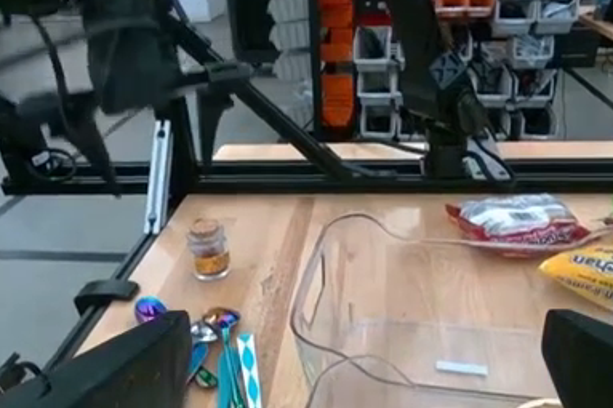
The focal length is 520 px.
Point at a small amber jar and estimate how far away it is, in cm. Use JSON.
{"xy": [208, 244], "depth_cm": 53.4}
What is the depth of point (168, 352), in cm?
9.4
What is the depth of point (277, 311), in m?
0.496
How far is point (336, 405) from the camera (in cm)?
39.4
